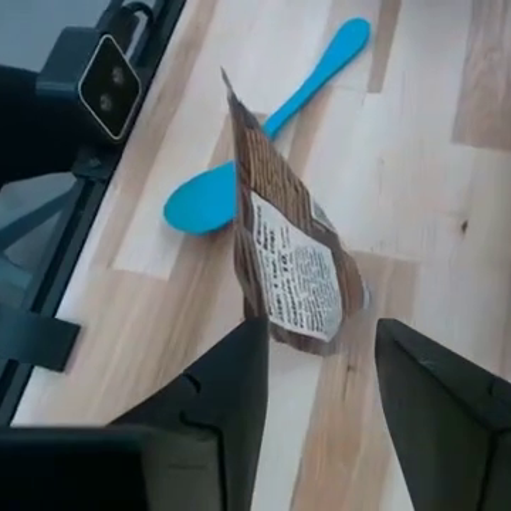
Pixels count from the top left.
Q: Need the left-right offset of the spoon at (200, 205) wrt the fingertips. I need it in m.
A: left 0.053
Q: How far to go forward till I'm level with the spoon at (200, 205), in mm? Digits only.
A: 142
